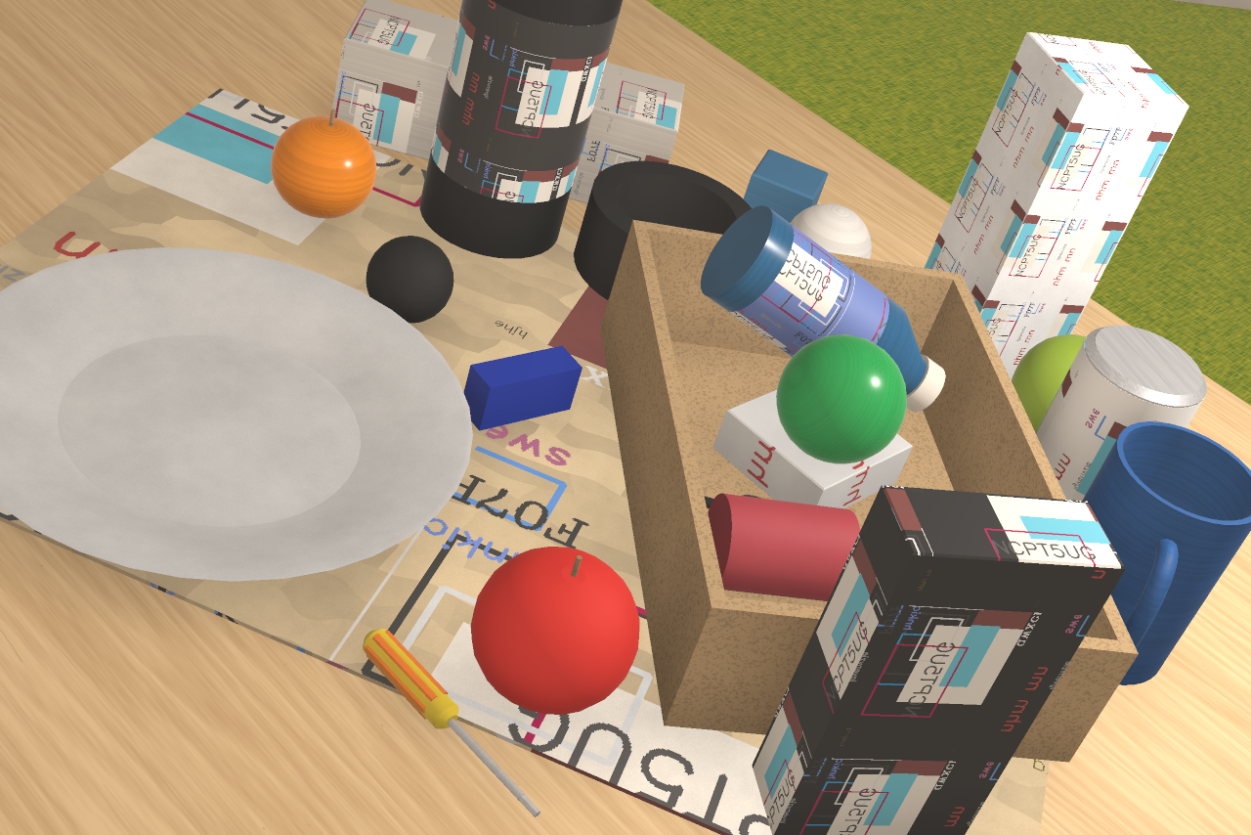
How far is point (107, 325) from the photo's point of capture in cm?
83.3

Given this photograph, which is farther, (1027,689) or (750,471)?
(750,471)

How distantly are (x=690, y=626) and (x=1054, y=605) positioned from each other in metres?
0.159

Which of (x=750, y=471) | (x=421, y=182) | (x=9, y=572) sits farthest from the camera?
(x=421, y=182)

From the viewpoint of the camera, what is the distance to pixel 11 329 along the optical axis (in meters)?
0.799

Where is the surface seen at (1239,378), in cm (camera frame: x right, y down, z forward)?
(99.2, -6.2, 265.9)

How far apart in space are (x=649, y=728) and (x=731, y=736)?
0.125 feet

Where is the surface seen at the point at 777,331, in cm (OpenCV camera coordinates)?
(8.1, -4.5, 87.3)

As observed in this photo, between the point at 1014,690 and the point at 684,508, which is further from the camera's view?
the point at 684,508

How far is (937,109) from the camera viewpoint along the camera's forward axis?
318.5 cm

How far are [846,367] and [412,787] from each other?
30.3 centimetres

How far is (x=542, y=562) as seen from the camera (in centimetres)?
69.4

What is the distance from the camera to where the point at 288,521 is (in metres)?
0.761

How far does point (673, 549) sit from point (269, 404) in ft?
0.734

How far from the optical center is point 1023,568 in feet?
2.009

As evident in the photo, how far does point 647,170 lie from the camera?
102.1cm

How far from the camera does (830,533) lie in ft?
2.586
